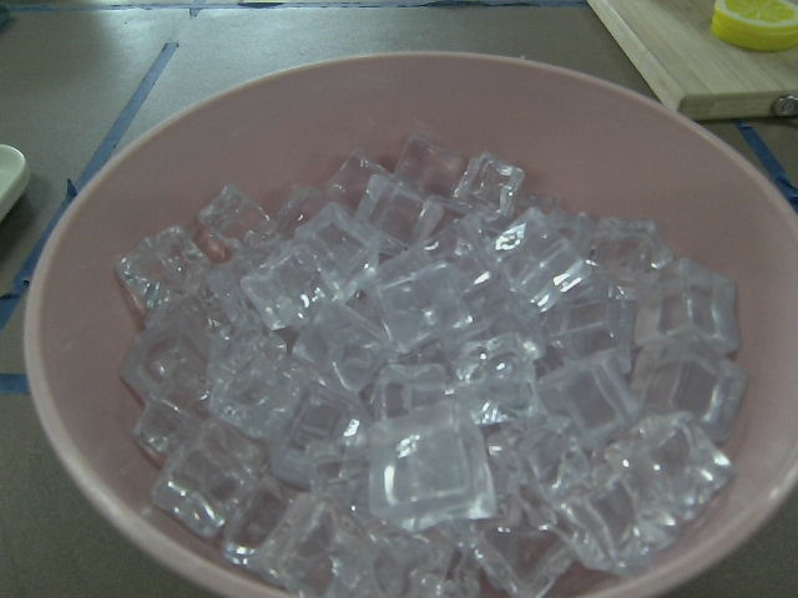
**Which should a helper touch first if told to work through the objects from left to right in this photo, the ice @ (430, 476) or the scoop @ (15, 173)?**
the scoop

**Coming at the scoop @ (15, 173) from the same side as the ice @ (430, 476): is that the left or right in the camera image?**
right

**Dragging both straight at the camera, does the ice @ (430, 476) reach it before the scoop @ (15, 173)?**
yes

